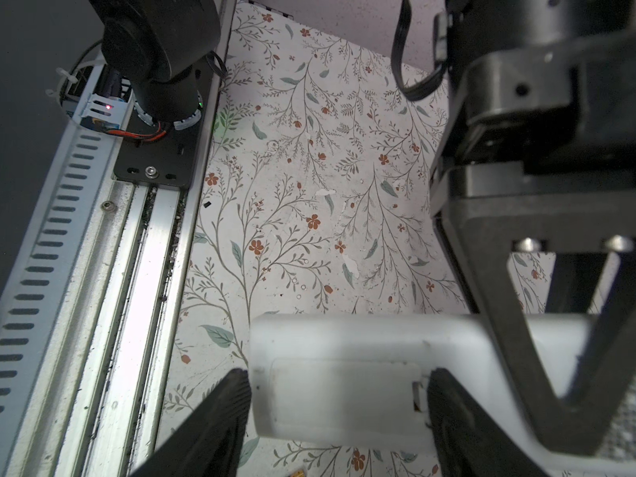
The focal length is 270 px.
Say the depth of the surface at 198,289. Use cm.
roughly 28.5 cm
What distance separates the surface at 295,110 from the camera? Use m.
roughly 0.396 m
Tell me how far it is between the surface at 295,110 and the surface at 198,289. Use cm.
roughly 26.8 cm
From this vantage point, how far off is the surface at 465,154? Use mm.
roughly 79 mm
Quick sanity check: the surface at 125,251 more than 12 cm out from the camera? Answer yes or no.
yes
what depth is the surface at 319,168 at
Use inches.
roughly 14.8 in
